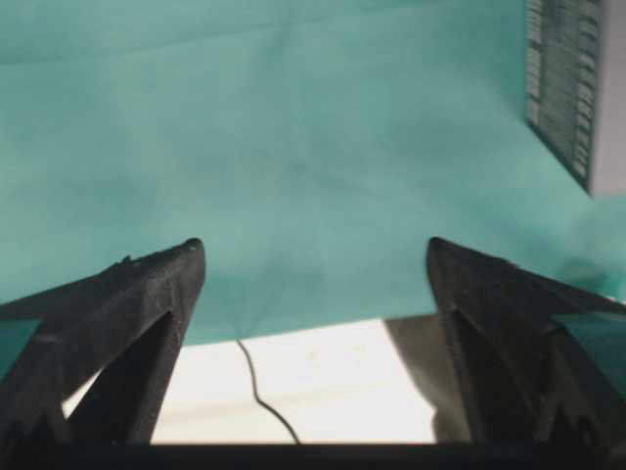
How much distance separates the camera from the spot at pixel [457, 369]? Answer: About 14.6 cm
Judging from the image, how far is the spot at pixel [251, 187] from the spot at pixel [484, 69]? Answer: About 16.2 cm
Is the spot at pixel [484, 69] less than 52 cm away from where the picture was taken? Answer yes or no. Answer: Yes
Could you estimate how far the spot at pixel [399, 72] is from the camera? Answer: About 37.3 cm
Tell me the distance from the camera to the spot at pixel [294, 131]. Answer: About 38.8 cm
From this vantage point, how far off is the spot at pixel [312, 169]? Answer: About 40.3 cm
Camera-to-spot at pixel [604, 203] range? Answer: About 43.8 cm
